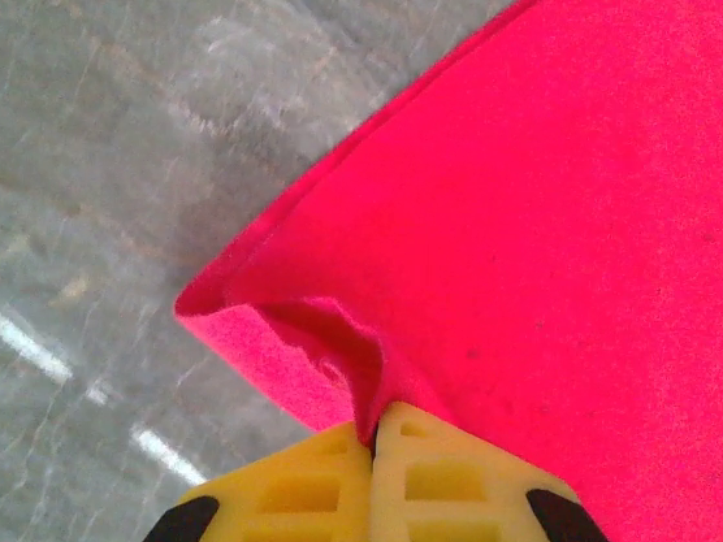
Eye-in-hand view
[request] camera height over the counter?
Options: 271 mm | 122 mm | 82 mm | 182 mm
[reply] 182 mm
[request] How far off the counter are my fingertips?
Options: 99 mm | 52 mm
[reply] 99 mm
